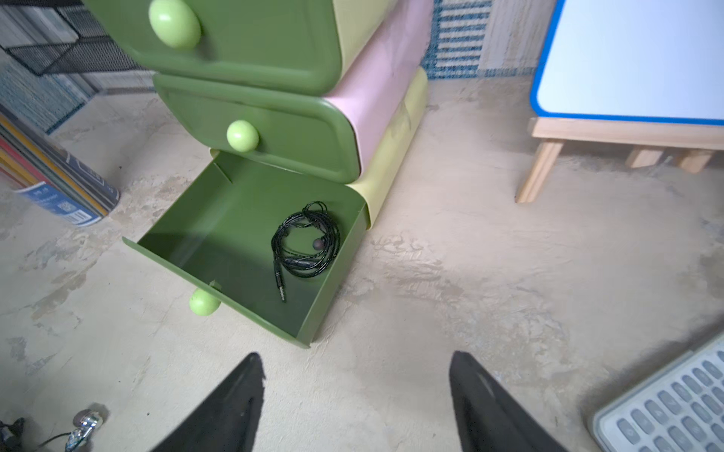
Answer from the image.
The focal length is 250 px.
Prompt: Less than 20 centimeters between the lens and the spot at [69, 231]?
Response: No.

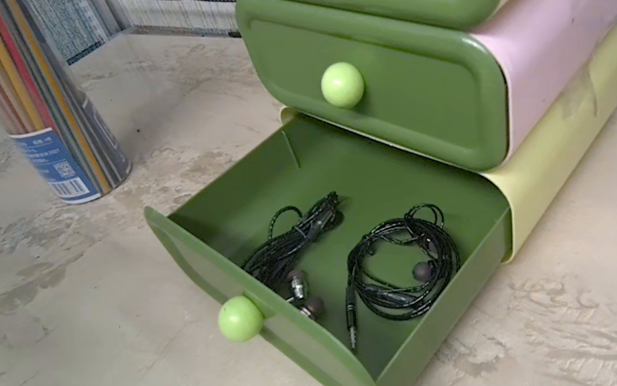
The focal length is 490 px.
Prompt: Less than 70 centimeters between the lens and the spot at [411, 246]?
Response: Yes.

